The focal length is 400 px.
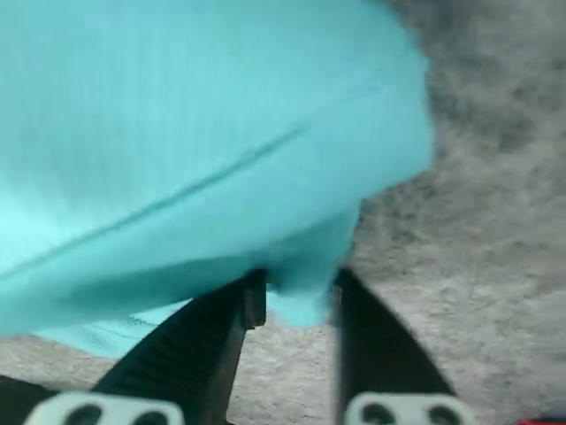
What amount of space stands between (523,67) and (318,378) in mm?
153

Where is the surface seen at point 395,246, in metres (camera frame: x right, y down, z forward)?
(0.028, 0.009, 0.106)

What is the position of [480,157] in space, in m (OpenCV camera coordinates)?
(0.038, -0.011, 0.081)

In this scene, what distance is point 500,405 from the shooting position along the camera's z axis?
179 mm

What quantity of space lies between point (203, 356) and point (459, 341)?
0.09 metres

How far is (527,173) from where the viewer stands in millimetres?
83

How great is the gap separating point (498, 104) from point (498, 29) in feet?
0.05

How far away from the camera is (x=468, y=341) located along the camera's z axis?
0.458 feet

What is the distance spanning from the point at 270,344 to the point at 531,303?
0.09 meters

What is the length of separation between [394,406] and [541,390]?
12.6 cm

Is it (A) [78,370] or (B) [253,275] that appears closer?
(B) [253,275]

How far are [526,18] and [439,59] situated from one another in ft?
0.04

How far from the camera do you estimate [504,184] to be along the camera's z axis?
0.282ft

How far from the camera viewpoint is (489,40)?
6.5cm

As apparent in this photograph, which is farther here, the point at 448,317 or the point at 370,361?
the point at 448,317

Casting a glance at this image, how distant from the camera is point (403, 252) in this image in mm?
108

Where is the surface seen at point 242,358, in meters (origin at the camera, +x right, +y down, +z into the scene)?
(-0.021, 0.063, 0.173)

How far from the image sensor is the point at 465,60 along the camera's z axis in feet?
0.23

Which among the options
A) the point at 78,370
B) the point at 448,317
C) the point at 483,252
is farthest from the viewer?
the point at 78,370

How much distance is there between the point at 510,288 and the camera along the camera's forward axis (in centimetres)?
11.4

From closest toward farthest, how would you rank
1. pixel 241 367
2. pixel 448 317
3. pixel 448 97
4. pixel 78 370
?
pixel 448 97 → pixel 448 317 → pixel 241 367 → pixel 78 370

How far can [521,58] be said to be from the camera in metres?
0.07

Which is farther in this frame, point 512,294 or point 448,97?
point 512,294
